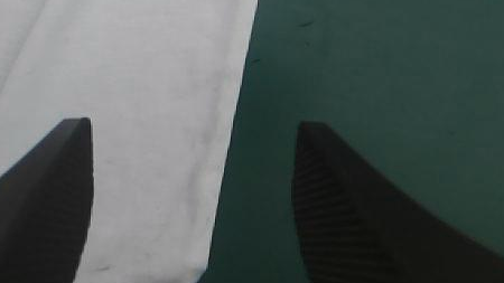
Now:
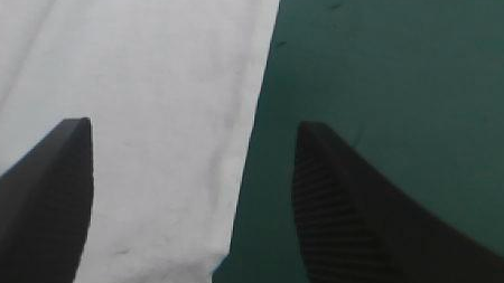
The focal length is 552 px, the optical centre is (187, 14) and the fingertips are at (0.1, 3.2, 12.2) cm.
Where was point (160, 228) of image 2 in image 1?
[141, 244]
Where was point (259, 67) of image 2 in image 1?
[235, 85]
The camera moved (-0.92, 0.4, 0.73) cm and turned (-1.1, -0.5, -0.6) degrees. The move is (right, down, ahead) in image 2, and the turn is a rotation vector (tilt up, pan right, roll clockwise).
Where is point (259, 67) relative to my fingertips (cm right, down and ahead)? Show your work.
In image 1: (235, 85)
Lens distortion: small
Without the rotation = (235, 85) rotated by (1.1, 0.5, 0.6) degrees = (239, 75)
Shift in x = 239 - 259 = -20 px
Pixels from centre = 239 - 187 = 52 px
Depth = (focal length * move right - pixels from centre * move ahead) / shift = (552 * (-0.92) - 52 * 0.73) / (-20) = (-507.84 - 37.96) / (-20) = -545.8 / (-20) = 27.3 cm
Right of the camera = (x - centre x) * depth / focal length = (259 - 187) * 27.3 / 552 = 3.6 cm
Down from the camera = (y - centre y) * depth / focal length = (67 - 14) * 27.3 / 552 = 2.6 cm
Offset = (right, down, depth) - fingertips = (3.6, 2.6, 27.3) - (0.1, 3.2, 12.2) = (3.5, -0.6, 15.1) cm
Between the fingers? no
